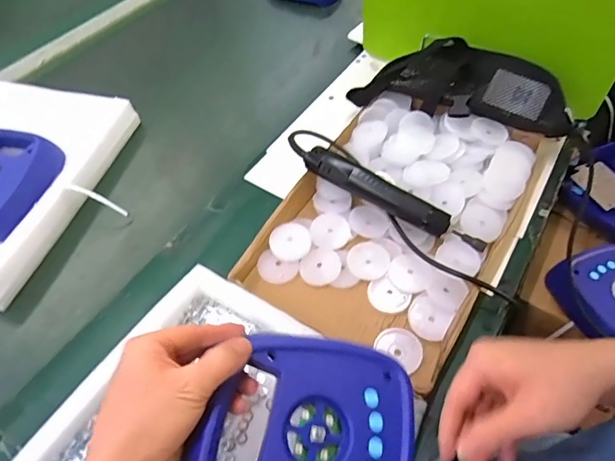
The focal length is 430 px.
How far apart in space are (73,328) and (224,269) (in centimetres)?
19.0

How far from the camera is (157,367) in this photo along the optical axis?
1.030ft

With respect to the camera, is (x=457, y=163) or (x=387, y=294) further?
(x=457, y=163)

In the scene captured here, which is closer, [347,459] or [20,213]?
[347,459]

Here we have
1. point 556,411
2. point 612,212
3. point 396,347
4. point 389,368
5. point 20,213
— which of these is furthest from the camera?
point 612,212

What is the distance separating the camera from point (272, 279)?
528 mm

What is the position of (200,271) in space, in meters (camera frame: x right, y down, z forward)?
(-0.121, 0.046, 0.500)

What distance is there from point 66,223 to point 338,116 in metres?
0.431

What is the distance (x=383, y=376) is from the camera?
0.364m

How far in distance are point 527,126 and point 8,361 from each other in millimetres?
717

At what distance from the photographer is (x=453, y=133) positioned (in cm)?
60.4

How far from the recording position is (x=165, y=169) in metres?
0.641

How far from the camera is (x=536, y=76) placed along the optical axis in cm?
58.3

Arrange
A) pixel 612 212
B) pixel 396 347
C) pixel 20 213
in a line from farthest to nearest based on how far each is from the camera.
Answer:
1. pixel 612 212
2. pixel 20 213
3. pixel 396 347

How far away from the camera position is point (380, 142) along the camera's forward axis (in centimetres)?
62.9

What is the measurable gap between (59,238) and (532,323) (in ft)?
2.174

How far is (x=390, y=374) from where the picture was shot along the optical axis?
1.203 feet

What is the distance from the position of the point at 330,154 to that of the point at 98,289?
0.345 meters

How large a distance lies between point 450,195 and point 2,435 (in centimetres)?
56.0

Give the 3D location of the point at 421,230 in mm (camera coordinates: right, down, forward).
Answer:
(144, 0, 542)

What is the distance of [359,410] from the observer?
352 mm

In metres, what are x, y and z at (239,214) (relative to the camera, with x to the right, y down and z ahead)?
(-0.093, -0.022, 0.603)

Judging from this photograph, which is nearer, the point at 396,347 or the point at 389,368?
the point at 389,368
